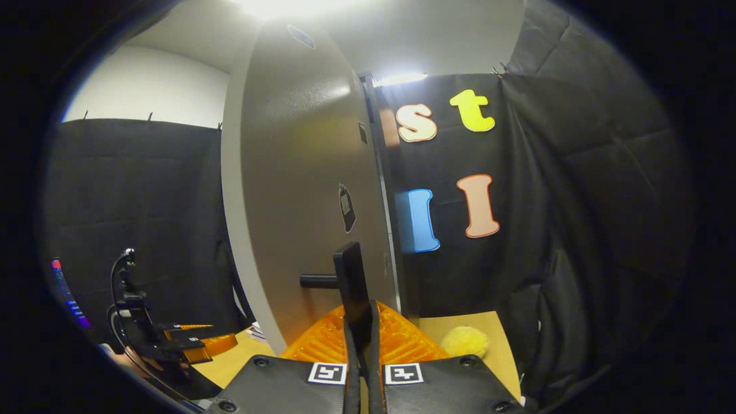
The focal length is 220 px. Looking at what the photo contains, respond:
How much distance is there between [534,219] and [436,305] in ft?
1.94

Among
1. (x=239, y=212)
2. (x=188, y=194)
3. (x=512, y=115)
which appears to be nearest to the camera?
(x=239, y=212)

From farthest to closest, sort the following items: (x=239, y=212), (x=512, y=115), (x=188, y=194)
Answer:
1. (x=188, y=194)
2. (x=512, y=115)
3. (x=239, y=212)

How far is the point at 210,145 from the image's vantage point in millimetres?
1064

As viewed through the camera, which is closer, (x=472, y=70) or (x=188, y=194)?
(x=472, y=70)

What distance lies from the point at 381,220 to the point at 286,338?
10.99 inches

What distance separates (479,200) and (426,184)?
0.23 metres

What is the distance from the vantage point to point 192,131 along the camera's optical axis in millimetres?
1022

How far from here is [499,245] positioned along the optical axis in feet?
2.49

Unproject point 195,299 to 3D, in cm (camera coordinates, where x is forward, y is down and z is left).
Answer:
(94.1, 67.2, 112.6)

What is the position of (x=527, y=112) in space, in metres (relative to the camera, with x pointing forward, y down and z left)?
(0.584, -0.417, -0.612)

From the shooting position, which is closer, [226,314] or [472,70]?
[472,70]

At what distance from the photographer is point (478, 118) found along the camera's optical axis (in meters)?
0.77

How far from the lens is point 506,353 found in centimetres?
42.5

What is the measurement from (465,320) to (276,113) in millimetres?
969

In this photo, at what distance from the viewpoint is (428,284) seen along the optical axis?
0.85 meters

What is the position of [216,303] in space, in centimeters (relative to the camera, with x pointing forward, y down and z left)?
(99.4, 69.6, 97.2)

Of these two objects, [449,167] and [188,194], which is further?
[188,194]

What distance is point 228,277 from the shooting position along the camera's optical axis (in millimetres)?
1036

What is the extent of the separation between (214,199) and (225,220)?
0.16m

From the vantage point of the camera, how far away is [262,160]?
0.09m

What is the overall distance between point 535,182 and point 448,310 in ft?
2.37

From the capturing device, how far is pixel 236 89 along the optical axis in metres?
0.08
